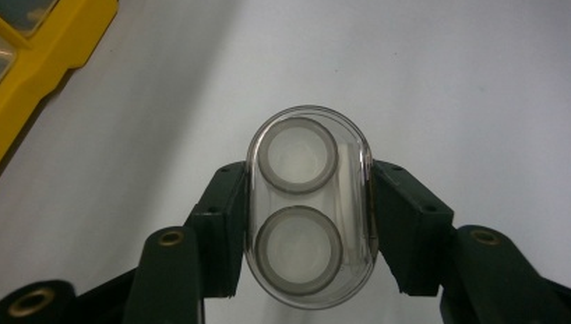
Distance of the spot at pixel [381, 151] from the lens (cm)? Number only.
16.1
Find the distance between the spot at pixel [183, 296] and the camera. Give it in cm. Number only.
5.1
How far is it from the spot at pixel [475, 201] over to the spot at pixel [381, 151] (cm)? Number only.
5.1
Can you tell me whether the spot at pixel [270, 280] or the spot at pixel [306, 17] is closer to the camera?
spot at pixel [270, 280]
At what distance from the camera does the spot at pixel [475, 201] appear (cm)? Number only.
14.8
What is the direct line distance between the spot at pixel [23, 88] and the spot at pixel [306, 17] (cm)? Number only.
17.0
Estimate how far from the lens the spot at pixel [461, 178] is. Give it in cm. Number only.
15.3
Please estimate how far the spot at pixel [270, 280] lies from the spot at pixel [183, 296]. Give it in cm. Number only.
3.0
